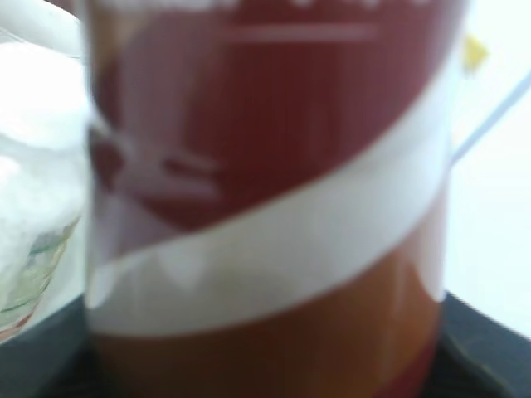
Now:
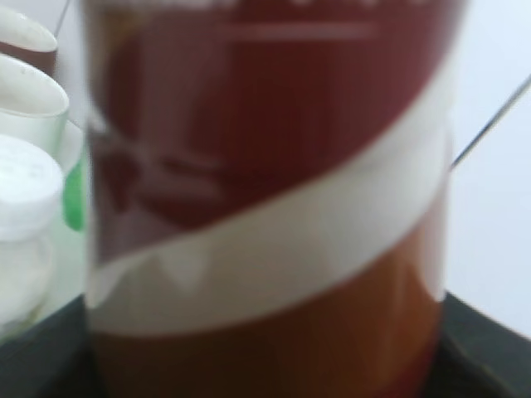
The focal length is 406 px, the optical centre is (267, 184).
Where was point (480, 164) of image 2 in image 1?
[510, 134]
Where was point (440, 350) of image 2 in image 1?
on the gripper
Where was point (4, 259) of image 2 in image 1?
[44, 174]
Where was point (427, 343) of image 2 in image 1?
on the gripper
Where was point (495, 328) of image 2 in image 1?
on the gripper
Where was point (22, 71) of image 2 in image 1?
[56, 16]
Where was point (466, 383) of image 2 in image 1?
on the gripper
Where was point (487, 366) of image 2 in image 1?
on the gripper
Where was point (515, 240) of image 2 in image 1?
out of view
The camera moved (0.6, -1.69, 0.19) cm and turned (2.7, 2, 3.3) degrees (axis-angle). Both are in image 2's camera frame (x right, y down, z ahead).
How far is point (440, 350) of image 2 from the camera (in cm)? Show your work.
In image 1: it moves with the camera, so can't triangulate
Estimated depth ≈ 6.7 cm
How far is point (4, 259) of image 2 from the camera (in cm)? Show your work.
In image 1: (44, 174)
Lens distortion: small
With the camera's turn undone = (44, 174) rotated by (-2.7, -2, -3.3) degrees = (25, 207)
Shift in y = 207 − 259 = -52 px
Pixels from centre = 207 − 184 = 23 px
Depth = (focal length × move down − pixels from centre × move ahead) / shift = (406 × (-1.69) − 23 × 0.19) / (-52) = (-686.14 − 4.37) / (-52) = -690.51 / (-52) = 13.3 cm
